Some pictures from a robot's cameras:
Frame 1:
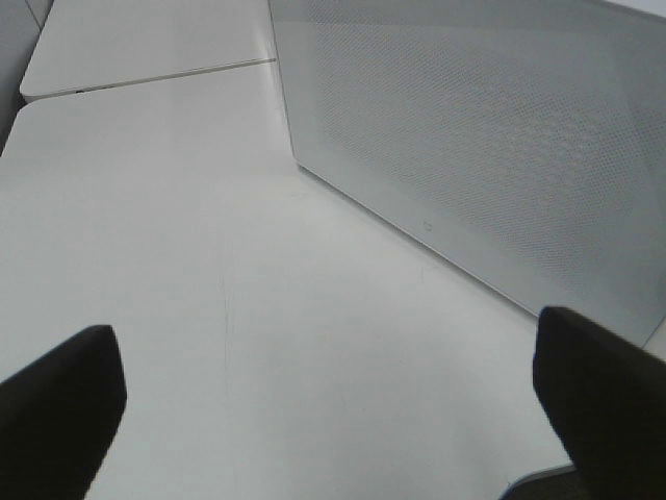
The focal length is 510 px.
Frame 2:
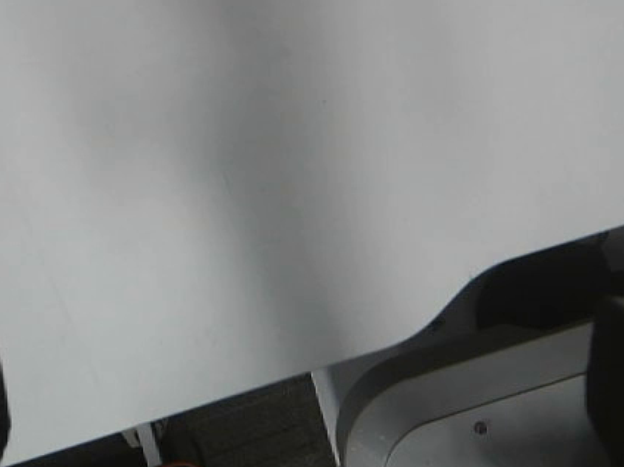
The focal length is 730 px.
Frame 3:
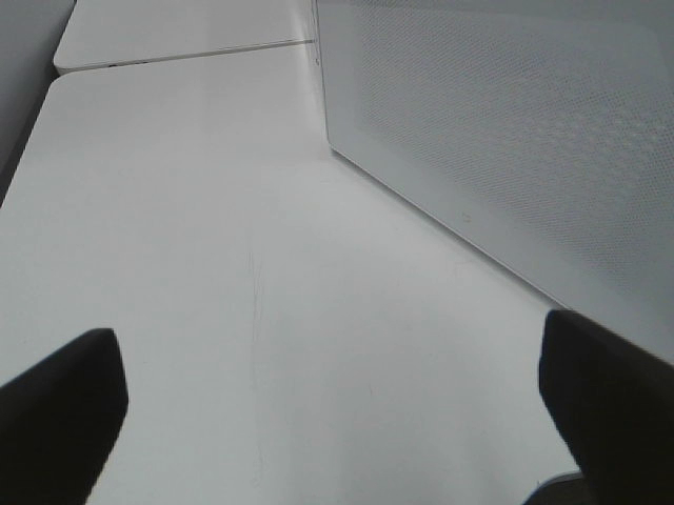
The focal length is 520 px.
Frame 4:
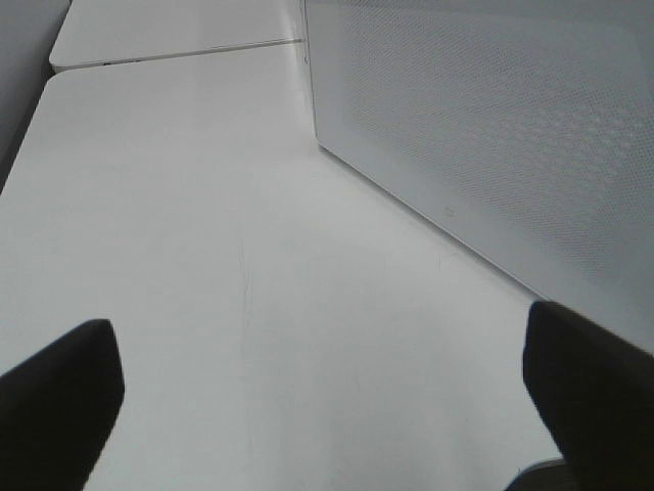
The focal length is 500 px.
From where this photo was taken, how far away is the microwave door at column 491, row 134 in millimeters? 349mm
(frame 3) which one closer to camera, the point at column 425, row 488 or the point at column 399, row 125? the point at column 425, row 488
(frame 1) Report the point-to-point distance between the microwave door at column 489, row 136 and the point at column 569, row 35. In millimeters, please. 85mm
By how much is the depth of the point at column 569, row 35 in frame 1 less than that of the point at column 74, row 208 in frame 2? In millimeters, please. 61mm
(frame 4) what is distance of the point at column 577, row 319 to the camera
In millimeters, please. 107mm
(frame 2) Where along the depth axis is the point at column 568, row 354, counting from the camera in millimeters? 582mm
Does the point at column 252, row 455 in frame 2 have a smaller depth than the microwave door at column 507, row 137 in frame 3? no
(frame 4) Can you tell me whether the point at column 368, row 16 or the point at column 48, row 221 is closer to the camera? the point at column 368, row 16
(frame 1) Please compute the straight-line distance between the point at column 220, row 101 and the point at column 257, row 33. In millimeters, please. 178mm
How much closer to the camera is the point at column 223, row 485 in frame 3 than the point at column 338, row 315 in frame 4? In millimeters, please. 73mm
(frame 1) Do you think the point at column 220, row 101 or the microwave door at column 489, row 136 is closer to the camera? the microwave door at column 489, row 136
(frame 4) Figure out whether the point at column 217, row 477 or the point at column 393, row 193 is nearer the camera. the point at column 217, row 477
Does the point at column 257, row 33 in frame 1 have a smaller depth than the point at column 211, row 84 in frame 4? no
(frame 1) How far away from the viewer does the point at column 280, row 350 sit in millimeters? 413mm
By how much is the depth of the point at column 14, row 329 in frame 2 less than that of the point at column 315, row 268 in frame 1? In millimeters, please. 152mm
